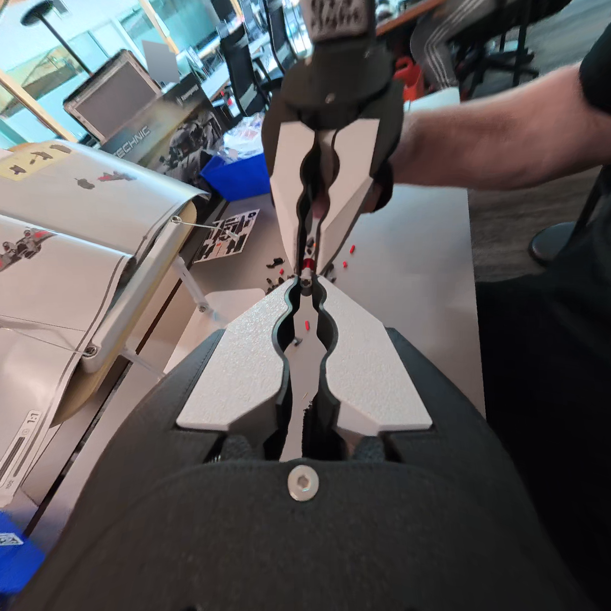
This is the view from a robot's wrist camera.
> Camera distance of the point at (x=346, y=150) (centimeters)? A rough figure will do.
15 centimeters
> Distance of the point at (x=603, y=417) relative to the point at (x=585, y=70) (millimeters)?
292 millimeters
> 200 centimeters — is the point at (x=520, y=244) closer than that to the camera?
yes
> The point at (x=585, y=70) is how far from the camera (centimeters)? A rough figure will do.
23 centimeters
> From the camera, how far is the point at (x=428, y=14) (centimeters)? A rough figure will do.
140 centimeters
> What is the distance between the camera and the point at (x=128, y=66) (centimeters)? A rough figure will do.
75 centimeters
